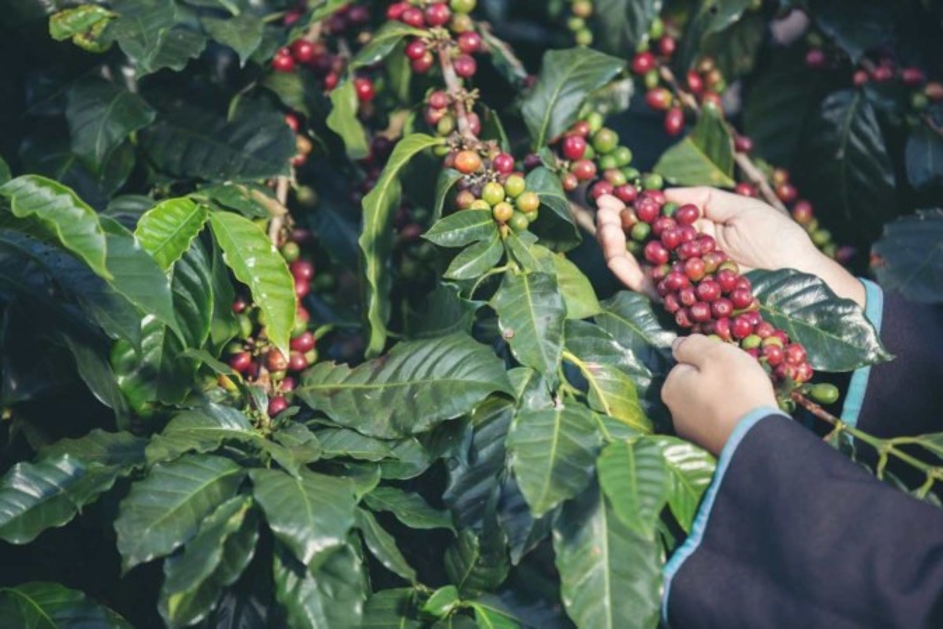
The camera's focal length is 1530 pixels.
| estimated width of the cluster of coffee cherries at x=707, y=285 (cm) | 5.0 |
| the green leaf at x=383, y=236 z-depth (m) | 0.981 |
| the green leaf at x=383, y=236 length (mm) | 139 |
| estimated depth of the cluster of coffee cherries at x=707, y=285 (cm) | 93.3 |
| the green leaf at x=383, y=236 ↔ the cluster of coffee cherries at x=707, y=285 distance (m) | 0.209 |
